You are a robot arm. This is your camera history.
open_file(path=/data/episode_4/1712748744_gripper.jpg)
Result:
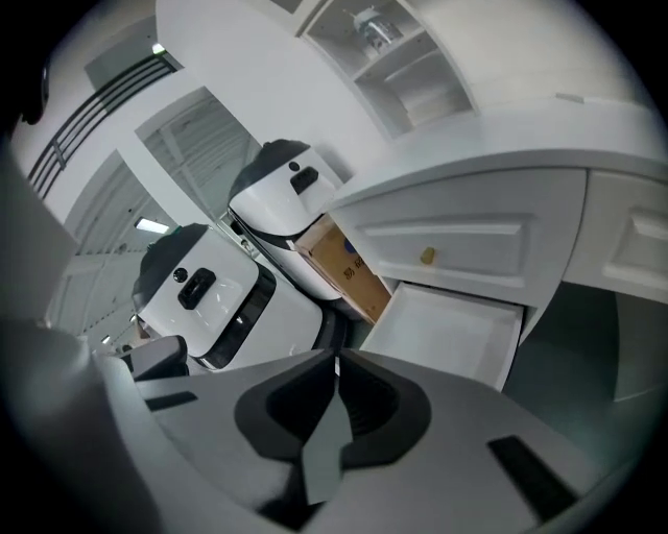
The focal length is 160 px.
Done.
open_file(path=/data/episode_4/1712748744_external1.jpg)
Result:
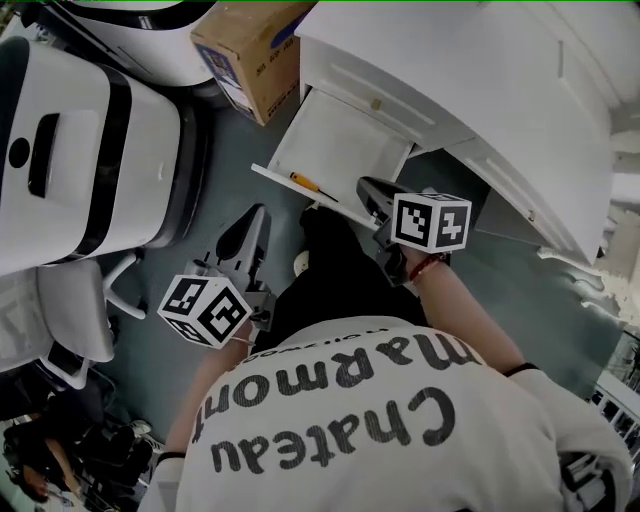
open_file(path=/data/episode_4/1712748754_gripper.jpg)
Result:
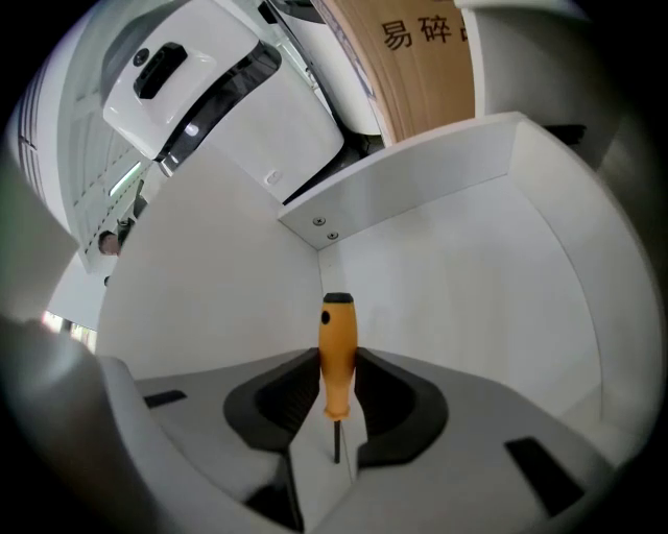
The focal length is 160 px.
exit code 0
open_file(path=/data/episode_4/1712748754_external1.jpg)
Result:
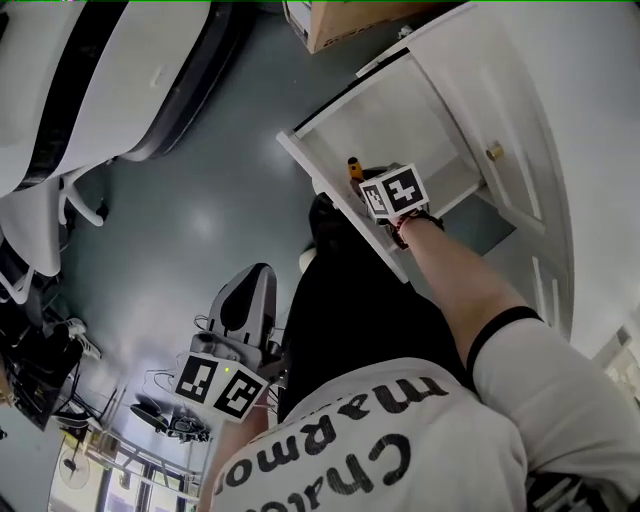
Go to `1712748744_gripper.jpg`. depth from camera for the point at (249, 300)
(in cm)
61.2 cm
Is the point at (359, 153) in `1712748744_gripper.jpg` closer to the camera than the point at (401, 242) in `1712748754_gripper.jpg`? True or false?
false
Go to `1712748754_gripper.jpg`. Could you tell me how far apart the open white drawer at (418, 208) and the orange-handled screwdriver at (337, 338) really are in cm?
17.8 cm
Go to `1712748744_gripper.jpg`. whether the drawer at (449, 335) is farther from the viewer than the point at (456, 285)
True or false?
true
